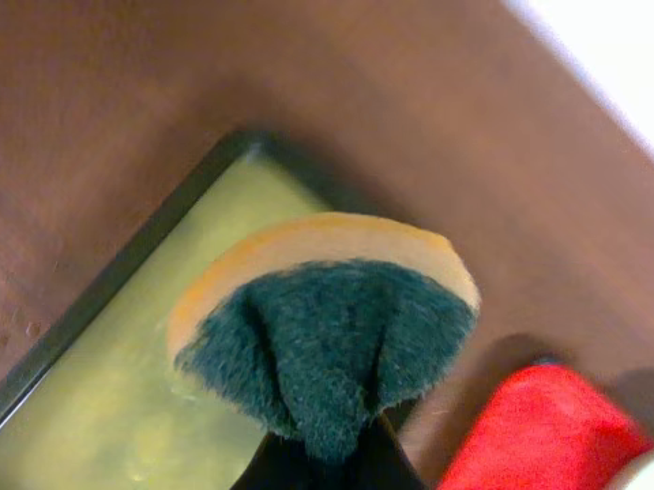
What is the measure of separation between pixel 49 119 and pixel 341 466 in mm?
286

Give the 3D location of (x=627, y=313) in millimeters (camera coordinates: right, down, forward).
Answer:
(254, 58, 365)

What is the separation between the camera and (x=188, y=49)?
29.6cm

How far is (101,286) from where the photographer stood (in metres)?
0.258

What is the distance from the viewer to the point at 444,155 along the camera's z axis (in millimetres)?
337

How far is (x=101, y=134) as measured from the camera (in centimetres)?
27.5

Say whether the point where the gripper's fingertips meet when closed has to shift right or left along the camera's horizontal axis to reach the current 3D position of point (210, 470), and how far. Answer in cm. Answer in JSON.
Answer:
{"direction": "left", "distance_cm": 7.0}

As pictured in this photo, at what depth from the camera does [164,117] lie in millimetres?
286

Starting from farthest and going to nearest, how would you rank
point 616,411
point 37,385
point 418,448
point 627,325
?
point 627,325 → point 616,411 → point 418,448 → point 37,385

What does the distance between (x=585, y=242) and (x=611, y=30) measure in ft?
0.551

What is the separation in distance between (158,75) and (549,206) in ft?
1.017

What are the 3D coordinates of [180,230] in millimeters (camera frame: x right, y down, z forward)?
(-91, -9, 276)

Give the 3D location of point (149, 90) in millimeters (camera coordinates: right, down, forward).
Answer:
(-114, -100, 286)

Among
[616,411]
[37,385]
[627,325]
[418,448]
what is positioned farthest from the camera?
[627,325]

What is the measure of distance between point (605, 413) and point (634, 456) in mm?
50

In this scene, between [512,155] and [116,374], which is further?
[512,155]

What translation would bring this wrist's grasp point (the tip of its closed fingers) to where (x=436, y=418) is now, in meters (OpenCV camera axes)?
(0.077, 0.089, 0.214)

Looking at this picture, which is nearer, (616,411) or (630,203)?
(616,411)

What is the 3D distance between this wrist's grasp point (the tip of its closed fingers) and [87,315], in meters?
0.208

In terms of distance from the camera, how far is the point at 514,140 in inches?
13.98

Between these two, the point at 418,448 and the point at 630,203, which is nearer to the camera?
the point at 418,448

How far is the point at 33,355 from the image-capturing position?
0.761ft

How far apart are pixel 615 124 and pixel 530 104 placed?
9.0cm

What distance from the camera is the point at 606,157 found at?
37.9 cm

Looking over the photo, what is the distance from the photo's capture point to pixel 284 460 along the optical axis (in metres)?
0.062

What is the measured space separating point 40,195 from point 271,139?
14.3 centimetres

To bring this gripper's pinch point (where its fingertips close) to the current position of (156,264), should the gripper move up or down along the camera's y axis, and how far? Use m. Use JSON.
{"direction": "up", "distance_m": 0.022}
